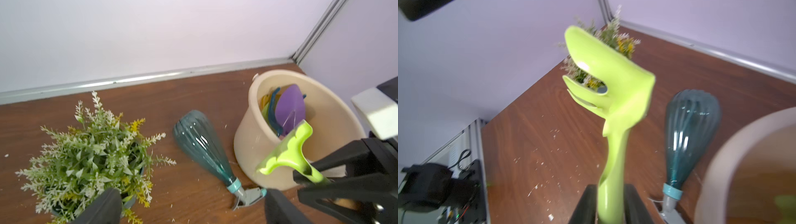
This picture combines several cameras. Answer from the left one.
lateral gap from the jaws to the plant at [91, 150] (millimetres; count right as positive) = -118
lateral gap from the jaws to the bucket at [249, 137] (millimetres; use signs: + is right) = 116
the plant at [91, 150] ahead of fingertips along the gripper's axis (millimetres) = 103
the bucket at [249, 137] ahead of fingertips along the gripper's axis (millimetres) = 220
